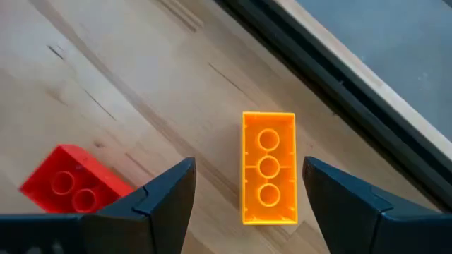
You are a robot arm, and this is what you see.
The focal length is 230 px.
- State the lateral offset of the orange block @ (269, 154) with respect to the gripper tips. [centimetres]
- Right: 1.3 centimetres.
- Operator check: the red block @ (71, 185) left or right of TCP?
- Left.
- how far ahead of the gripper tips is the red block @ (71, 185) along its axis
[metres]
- Approx. 0.012 metres.
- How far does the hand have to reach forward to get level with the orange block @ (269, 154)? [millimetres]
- Approx. 26 millimetres.
